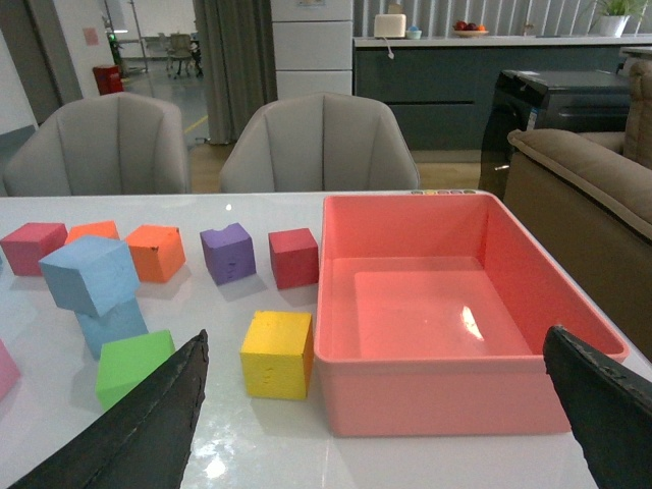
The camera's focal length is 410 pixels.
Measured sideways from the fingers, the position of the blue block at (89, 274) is 240 millimeters left.
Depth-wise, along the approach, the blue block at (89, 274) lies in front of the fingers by 250 millimeters.
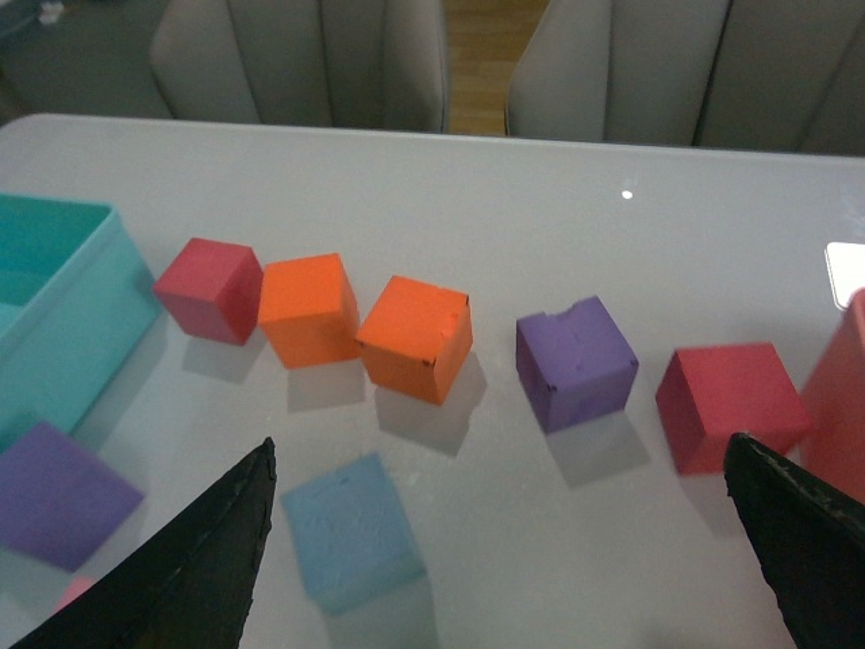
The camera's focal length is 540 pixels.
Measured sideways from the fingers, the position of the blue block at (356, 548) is 49 millimeters left.
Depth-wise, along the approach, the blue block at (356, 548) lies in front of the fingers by 110 millimeters.
